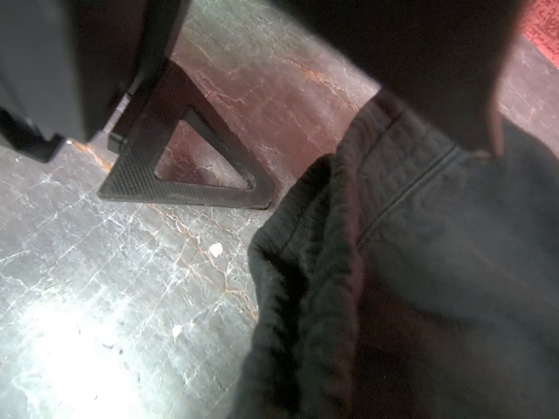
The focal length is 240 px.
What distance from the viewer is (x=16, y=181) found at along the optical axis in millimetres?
129

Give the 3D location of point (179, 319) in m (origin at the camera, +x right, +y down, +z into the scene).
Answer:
(-0.053, 0.055, 0.127)

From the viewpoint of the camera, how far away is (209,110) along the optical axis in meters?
0.120

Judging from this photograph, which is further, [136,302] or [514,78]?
[514,78]

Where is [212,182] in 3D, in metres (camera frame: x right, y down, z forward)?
(-0.044, -0.017, 0.155)

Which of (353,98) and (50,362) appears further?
(353,98)

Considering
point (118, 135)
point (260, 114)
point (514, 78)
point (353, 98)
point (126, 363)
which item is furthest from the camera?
point (514, 78)

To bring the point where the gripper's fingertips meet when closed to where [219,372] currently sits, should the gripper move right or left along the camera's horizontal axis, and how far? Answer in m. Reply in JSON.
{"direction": "left", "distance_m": 0.030}

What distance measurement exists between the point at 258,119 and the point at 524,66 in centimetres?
36.9

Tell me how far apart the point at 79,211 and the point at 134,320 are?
2.55 inches

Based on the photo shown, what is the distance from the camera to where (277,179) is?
0.545 ft

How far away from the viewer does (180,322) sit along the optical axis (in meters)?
0.126

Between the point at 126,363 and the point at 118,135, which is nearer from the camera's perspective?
the point at 118,135

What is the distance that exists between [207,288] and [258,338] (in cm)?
5.7

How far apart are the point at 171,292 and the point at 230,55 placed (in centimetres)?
17.4

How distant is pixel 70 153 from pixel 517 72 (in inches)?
18.38

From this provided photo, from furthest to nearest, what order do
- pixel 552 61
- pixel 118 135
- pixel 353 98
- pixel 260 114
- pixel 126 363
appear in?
pixel 552 61
pixel 353 98
pixel 260 114
pixel 126 363
pixel 118 135

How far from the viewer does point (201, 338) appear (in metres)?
0.126

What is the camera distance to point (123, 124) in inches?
3.79

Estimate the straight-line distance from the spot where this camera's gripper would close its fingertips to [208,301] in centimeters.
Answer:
5.4

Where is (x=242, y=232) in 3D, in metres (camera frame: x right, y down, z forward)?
(-0.023, 0.014, 0.149)

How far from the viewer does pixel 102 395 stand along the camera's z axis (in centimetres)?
11.1

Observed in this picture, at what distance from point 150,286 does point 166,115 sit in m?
0.084

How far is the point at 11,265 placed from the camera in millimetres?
118

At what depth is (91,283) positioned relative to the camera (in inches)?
4.84

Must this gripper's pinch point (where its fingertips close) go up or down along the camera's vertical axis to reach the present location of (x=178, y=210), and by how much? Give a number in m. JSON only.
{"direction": "up", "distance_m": 0.047}

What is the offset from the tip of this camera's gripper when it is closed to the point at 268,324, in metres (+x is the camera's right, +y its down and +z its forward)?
(-0.004, -0.003, 0.004)
